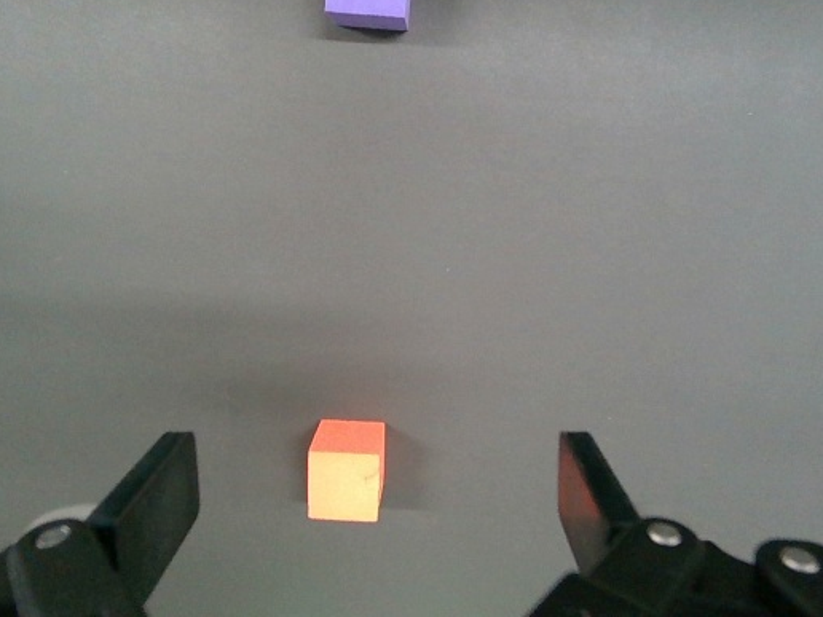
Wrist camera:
Prompt: How wide is the orange block from the gripper's point of view? A rough figure will do.
Response: roughly 63mm

Prompt: What's the z-distance of the orange block from the camera? A rough figure will do.
Response: It's roughly 526mm from the lens.

